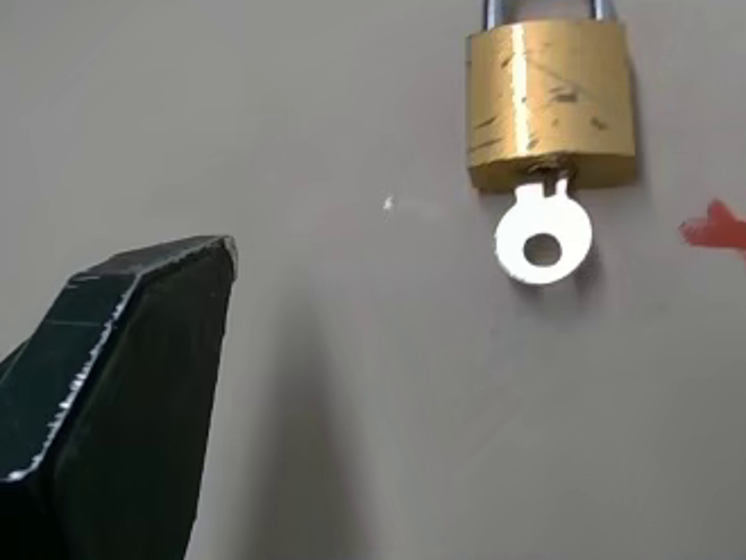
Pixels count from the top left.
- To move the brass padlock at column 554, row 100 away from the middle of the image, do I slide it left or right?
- right
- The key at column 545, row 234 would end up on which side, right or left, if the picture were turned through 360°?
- right
